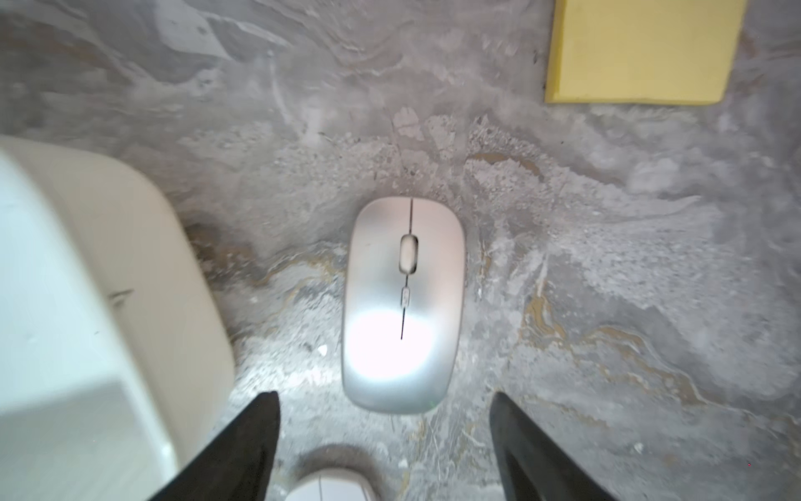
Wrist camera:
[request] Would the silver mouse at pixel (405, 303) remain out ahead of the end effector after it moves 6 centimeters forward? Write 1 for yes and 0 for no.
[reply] 0
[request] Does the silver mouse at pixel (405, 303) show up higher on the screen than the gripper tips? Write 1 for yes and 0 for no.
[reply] 1
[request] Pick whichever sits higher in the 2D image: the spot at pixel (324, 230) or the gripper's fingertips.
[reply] the spot at pixel (324, 230)
